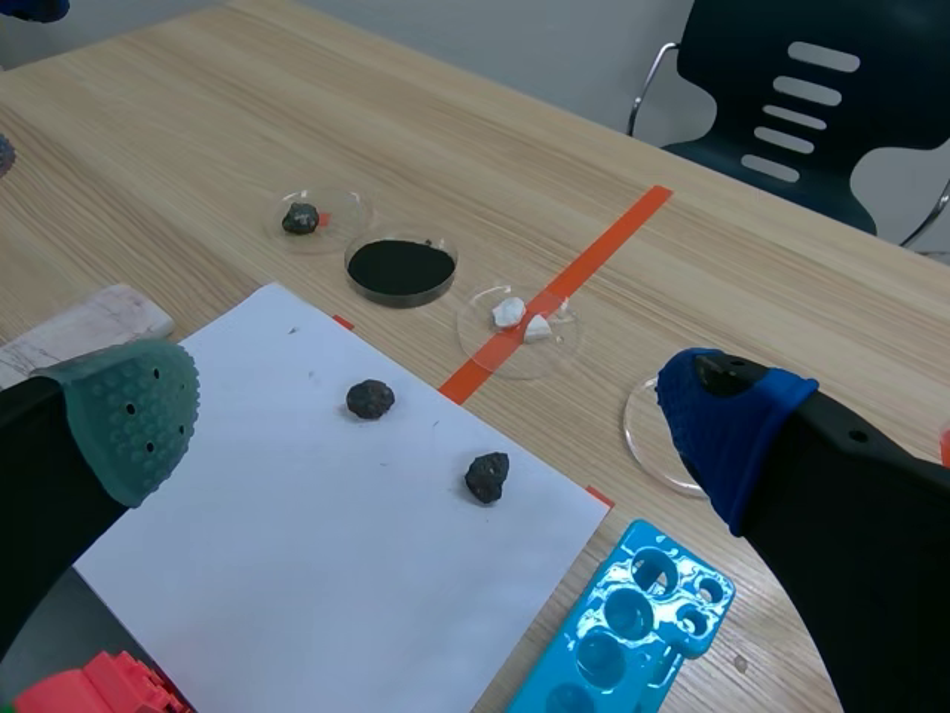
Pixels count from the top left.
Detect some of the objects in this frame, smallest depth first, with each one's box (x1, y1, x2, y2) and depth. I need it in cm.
white paper sheet: [77, 285, 606, 713], 32.4 cm
dark rock: [465, 453, 509, 504], 33.2 cm
dark rock: [346, 380, 395, 420], 36.4 cm
clear petri dish: [622, 374, 708, 499], 37.7 cm
clear petri dish: [457, 285, 582, 379], 41.2 cm
white rock: [524, 315, 552, 343], 41.7 cm
white rock: [493, 297, 525, 328], 42.2 cm
clear petri dish: [344, 226, 459, 309], 45.9 cm
dark rock: [282, 202, 319, 235], 47.4 cm
clear petri dish: [264, 187, 371, 254], 50.5 cm
black chair: [628, 0, 950, 233], 98.4 cm

